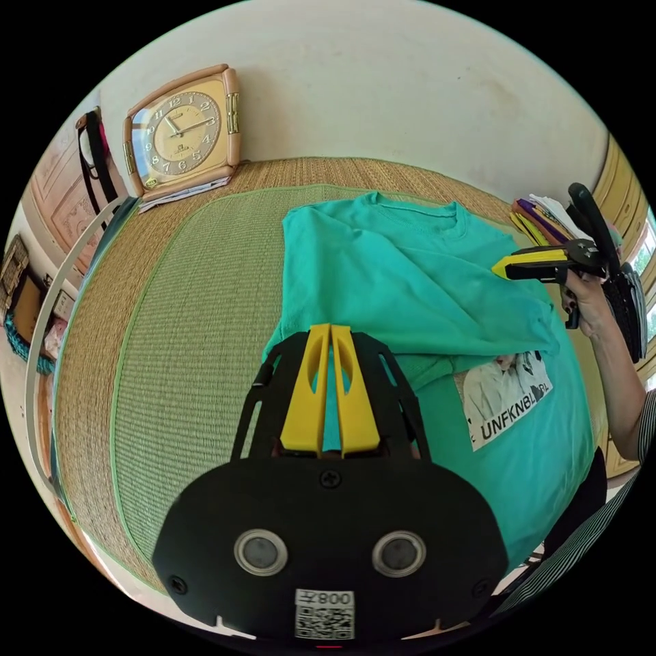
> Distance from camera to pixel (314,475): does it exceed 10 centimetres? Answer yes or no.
no
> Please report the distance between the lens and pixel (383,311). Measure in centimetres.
23.2 centimetres
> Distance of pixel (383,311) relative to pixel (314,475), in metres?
0.209 metres
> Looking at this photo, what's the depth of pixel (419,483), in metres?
0.043 metres
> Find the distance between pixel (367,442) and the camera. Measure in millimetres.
61 millimetres
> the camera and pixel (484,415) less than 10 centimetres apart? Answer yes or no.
no
